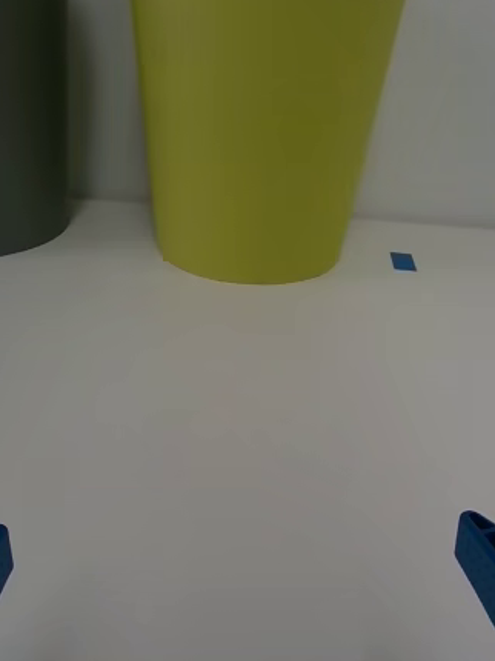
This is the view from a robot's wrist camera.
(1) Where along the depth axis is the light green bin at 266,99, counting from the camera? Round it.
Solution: 38 centimetres.
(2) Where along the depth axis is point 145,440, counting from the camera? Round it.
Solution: 30 centimetres.
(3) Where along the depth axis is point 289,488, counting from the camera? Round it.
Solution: 27 centimetres.
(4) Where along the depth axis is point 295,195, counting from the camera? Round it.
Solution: 43 centimetres.
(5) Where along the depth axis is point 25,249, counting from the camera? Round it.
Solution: 49 centimetres.
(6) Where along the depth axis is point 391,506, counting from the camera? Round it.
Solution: 27 centimetres.
